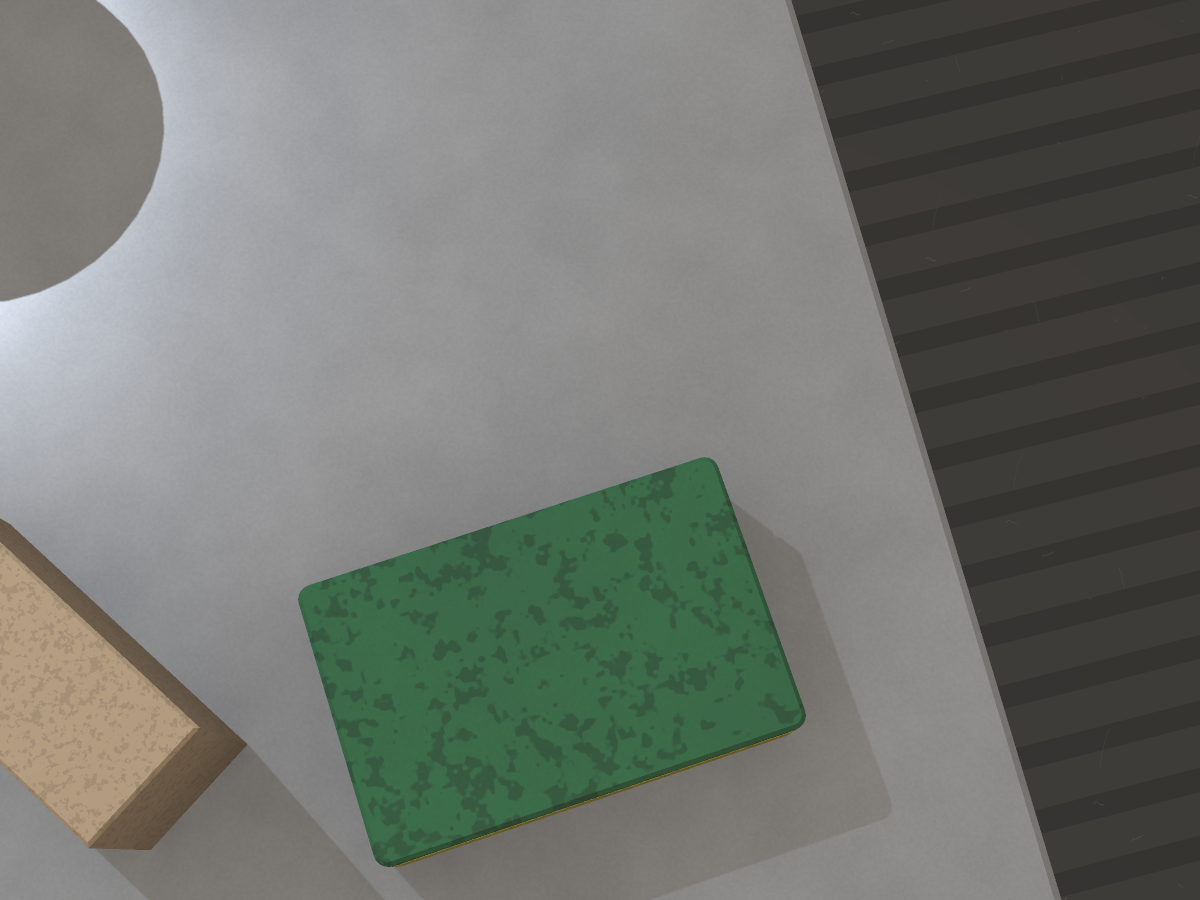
For the log: distance between the sponge at (549, 662) and point (820, 617)?
=> ~0.068 metres
Quick one: the sponge at (549, 662) nearer the lens than point (1091, 741)?
=> Yep
Please tell me the depth of point (430, 820) as seen from the camera.
=> ~0.380 metres
Range to point (383, 817)?
=> ~0.381 metres
